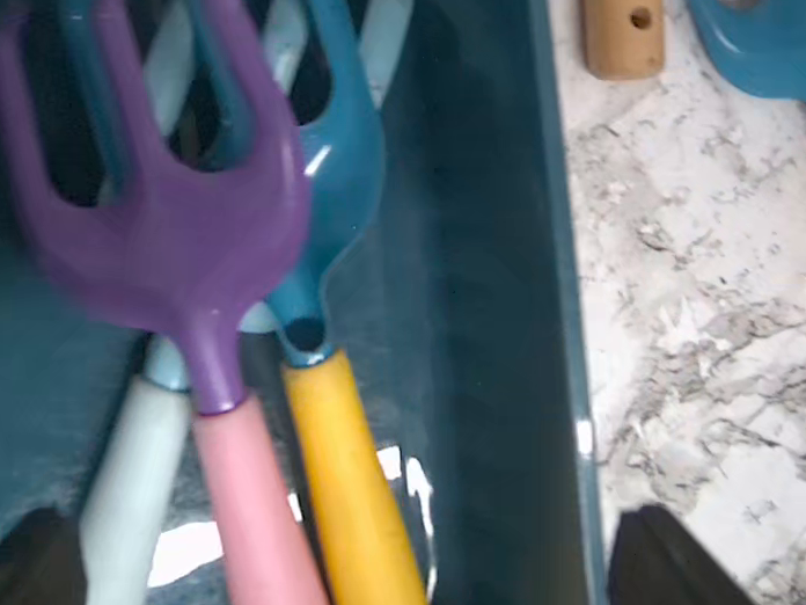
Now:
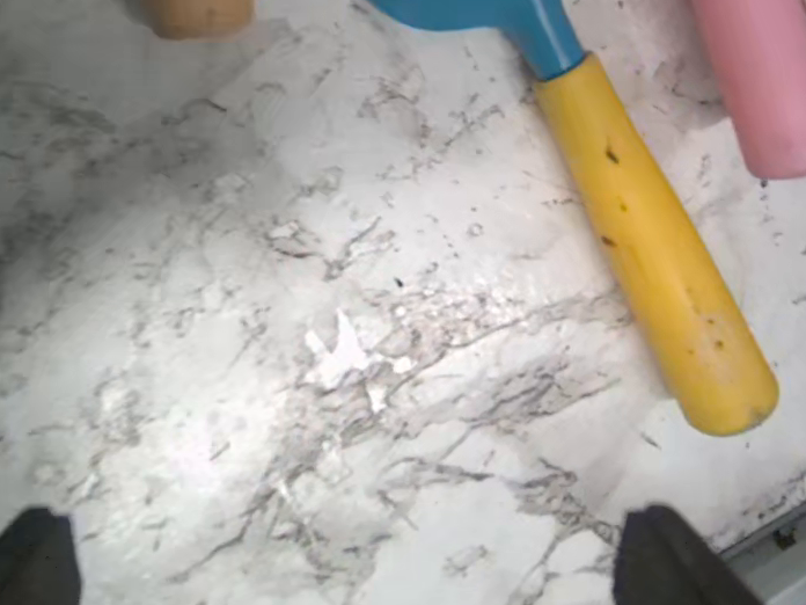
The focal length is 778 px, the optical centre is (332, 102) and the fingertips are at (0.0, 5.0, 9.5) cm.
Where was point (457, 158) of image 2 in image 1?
[764, 193]
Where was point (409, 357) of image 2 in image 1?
[726, 339]
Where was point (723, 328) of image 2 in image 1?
out of view
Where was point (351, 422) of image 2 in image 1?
[686, 383]
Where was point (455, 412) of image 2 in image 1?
[756, 388]
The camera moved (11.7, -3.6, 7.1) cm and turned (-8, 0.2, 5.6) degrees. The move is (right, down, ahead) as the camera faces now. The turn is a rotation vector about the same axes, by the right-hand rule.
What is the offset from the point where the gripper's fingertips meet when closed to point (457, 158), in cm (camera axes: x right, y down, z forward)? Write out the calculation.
In image 1: (764, 193)
Lens distortion: small
Without the rotation = (764, 193) rotated by (8, -0.2, -5.6) degrees = (761, 42)
Shift in x = 761 − 457 = 304 px
Pixels from centre = 761 − 332 = 429 px
Depth = (focal length × move right − pixels from centre × move ahead) / shift = (778 × 11.7 − 429 × 7.1) / 304 = (9102.6 − 3045.9) / 304 = 6056.7 / 304 = 19.9 cm
Right of the camera = (x − centre x) × depth / focal length = (457 − 332) × 19.9 / 778 = 3.2 cm
Down from the camera = (y − centre y) × depth / focal length = (158 − 102) × 19.9 / 778 = 1.4 cm
Offset = (right, down, depth) − fingertips = (3.2, 1.4, 19.9) − (0.0, 5.0, 9.5) = (3.2, -3.6, 10.4) cm
If I closed now, would that point be between the fingertips? no
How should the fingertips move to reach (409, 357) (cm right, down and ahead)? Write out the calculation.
In image 1: (726, 339)
Lens distortion: small
Without the rotation = (726, 339) rotated by (8, -0.2, -5.6) degrees = (727, 187)
Shift in x = 727 − 409 = 318 px
Pixels from centre = 727 − 332 = 395 px
Depth = (focal length × move right − pixels from centre × move ahead) / shift = (778 × 11.7 − 395 × 7.1) / 318 = (9102.6 − 2804.5) / 318 = 6298.1 / 318 = 19.8 cm
Right of the camera ≈ 1.9 cm
Down from the camera ≈ 6.1 cm
Offset = (right, down, depth) − fingertips = (1.9, 6.1, 19.8) − (0.0, 5.0, 9.5) = (1.9, 1.1, 10.3) cm
If I closed now, would that point be between the fingertips? no
